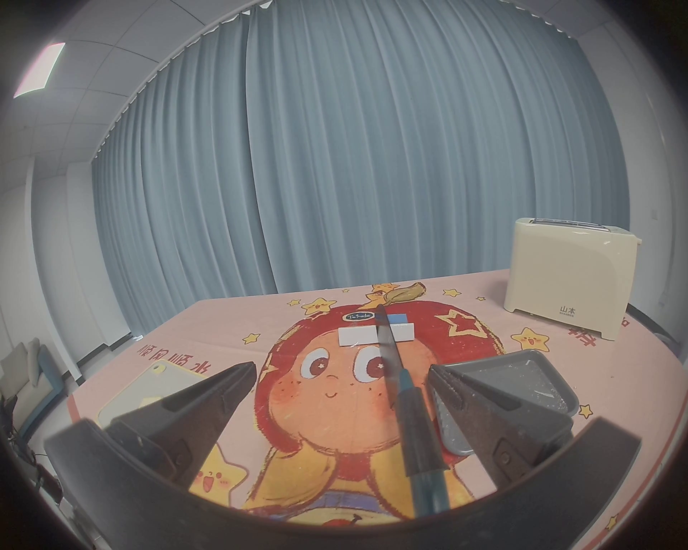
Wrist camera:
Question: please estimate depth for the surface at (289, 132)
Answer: 80.9 cm.

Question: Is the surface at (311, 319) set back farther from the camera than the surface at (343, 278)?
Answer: No.

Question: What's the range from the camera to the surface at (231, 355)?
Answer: 28.7 cm.

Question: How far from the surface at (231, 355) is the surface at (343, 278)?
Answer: 79.6 cm.

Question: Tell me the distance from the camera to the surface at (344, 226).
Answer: 94.8 cm.

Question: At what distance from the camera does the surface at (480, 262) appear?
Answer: 91.6 cm.

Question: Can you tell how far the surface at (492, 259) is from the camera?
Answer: 89.6 cm.

